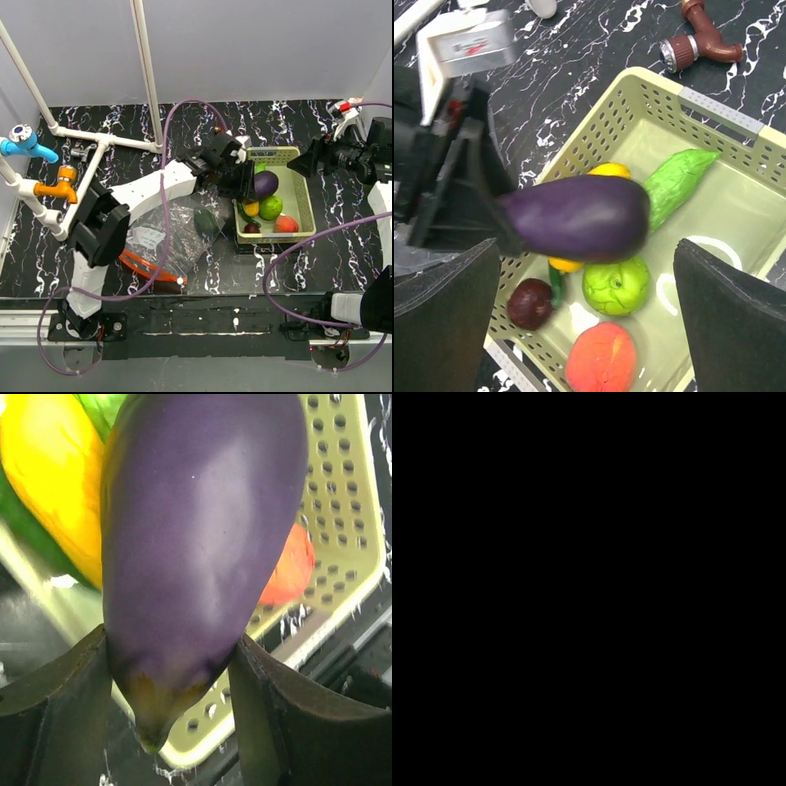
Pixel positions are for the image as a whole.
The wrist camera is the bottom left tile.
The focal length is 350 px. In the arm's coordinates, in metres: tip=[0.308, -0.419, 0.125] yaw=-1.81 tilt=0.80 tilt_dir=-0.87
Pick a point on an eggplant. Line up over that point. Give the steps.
Eggplant: pixel (195, 532)
Where the gripper would land: (170, 635)
Offset right in the image ≈ -0.010 m, ignoring height (the point only appears right of the landing spot because of the viewpoint)
Offset up in the image ≈ 0.046 m
Image right, in the arm's axes = (cos(yaw), sin(yaw)) = (cos(-1.81), sin(-1.81)) = (-0.237, -0.972)
Image up, in the arm's axes = (-sin(yaw), cos(yaw)) = (0.972, -0.237)
Move = offset right · image right + offset up · image up = -0.010 · (-0.237, -0.972) + 0.046 · (0.972, -0.237) = (0.047, -0.001) m
New position = tip + move = (0.308, -0.419) + (0.047, -0.001) = (0.355, -0.420) m
Distance to move = √(0.047² + (-0.001)²) = 0.047 m
Lined up before moving (within 0.02 m)? 0.047 ≥ 0.02, so no
